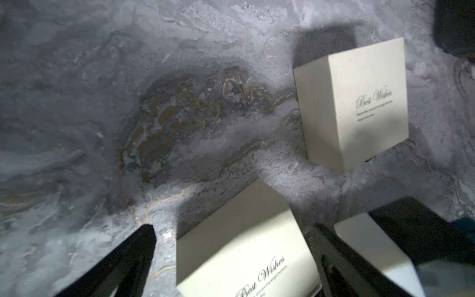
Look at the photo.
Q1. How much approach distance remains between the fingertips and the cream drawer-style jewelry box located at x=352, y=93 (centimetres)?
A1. 5.7 cm.

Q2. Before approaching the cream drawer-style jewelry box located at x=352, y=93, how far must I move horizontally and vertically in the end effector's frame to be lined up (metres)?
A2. Right 0.084 m, up 0.063 m.

